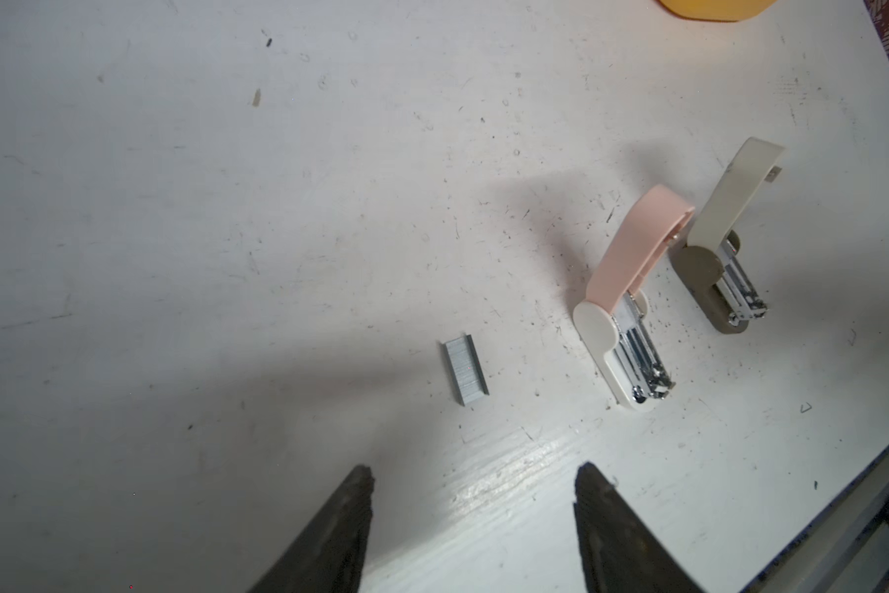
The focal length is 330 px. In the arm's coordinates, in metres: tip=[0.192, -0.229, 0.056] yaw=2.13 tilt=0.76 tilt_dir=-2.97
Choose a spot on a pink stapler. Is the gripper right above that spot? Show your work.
Pink stapler: pixel (607, 316)
Where the gripper would land: (427, 446)
Error right in the image ≈ 0.078 m
Error up in the image ≈ 0.051 m
Image right, in the arm's axes = (cos(yaw), sin(yaw)) = (cos(2.13), sin(2.13)) = (-0.531, 0.848)
Image up, in the arm's axes = (-sin(yaw), cos(yaw)) = (-0.848, -0.531)
Move = error right * image right + error up * image up = 0.078 * (-0.531, 0.848) + 0.051 * (-0.848, -0.531) = (-0.085, 0.039) m
Target = tip + move = (0.192, -0.229) + (-0.085, 0.039) = (0.107, -0.190) m
Distance to move = sqrt((-0.085)^2 + 0.039^2) = 0.094 m
Lined up (within 0.02 m)? 0.094 >= 0.02, so no
